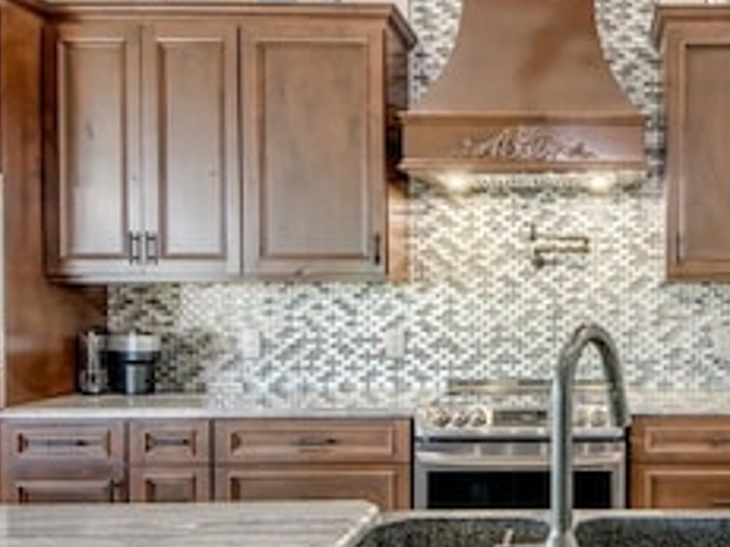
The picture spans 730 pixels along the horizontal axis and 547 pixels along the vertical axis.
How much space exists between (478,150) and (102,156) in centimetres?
142

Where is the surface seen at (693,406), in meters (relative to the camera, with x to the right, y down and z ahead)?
(1.16, 0.47, 2.95)

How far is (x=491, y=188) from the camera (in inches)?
143

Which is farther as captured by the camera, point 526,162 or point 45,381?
point 45,381

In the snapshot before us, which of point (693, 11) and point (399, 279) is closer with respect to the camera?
point (693, 11)

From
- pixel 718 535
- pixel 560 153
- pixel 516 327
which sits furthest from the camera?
pixel 516 327

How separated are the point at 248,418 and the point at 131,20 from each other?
153 cm

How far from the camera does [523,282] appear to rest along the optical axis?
3600mm

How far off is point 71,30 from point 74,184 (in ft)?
1.86

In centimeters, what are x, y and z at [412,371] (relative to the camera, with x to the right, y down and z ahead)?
(22, 40, 372)

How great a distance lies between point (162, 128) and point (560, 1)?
5.03ft

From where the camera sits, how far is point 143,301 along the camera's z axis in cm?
400

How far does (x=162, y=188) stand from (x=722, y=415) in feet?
7.22

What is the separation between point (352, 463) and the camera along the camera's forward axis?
3.16 metres

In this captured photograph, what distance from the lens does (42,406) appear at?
352 centimetres

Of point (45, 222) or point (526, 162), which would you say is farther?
point (45, 222)

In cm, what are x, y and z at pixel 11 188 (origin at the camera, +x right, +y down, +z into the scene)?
(-117, -29, 352)

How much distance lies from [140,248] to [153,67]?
663 millimetres

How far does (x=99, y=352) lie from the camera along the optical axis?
3875mm

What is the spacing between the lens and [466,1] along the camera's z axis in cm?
324

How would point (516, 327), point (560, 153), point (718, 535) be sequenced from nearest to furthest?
point (718, 535) < point (560, 153) < point (516, 327)

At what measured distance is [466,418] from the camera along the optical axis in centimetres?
311

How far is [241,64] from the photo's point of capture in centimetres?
349
